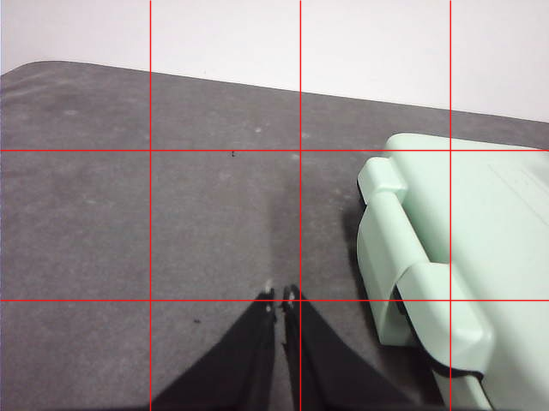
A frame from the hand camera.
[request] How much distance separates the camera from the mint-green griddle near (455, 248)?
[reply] 21.4 centimeters
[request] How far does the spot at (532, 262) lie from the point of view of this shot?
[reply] 20.4 centimeters
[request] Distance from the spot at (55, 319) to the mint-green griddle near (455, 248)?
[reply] 23.9 centimeters
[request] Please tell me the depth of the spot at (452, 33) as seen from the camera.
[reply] 64.6 centimeters
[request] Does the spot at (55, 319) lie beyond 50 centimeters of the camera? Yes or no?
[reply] no
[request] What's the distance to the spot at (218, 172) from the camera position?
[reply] 41.6 centimeters
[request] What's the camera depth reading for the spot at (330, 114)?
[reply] 61.4 centimeters
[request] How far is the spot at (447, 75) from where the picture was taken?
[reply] 68.7 centimeters
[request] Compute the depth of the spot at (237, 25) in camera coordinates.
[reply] 63.2 centimeters
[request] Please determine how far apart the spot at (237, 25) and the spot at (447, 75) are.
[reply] 37.1 centimeters
